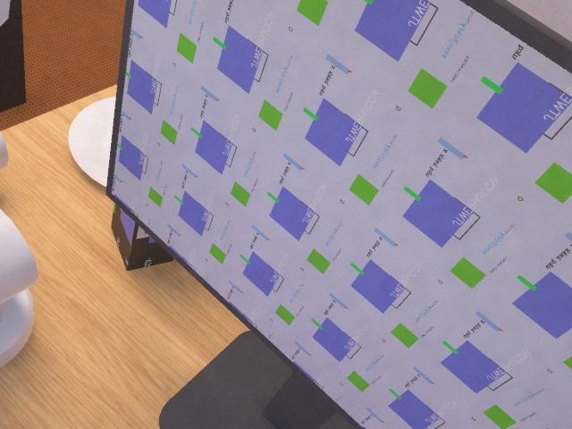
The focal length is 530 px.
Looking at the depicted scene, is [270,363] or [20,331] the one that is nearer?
[20,331]

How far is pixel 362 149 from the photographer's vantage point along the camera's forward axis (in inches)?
13.08

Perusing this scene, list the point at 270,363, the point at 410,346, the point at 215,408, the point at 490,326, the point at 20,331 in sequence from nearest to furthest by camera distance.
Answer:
the point at 490,326, the point at 410,346, the point at 20,331, the point at 215,408, the point at 270,363

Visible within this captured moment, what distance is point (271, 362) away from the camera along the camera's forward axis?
642mm

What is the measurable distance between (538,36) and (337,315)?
253 millimetres

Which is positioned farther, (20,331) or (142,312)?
(142,312)

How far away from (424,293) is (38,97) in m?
2.105

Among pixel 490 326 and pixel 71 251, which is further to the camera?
pixel 71 251

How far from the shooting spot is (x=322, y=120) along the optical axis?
340mm

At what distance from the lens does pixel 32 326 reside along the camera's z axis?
0.585 meters

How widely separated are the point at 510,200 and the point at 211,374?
16.81 inches

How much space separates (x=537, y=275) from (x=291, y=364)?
261 mm

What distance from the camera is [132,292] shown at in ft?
2.147

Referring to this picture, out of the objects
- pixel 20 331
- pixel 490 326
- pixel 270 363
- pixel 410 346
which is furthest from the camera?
pixel 270 363

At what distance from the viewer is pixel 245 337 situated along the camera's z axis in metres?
0.653

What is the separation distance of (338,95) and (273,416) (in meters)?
0.395

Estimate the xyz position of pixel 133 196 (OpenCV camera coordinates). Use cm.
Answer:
(-15.1, -1.8, 52.6)

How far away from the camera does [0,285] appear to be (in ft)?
1.581

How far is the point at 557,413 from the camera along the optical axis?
33.6 centimetres

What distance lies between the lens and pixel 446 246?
328 millimetres

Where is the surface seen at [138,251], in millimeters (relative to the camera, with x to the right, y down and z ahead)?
(-180, 45, 647)

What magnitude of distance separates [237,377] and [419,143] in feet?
1.341

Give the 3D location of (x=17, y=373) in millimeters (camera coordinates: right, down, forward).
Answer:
(-280, 165, 554)
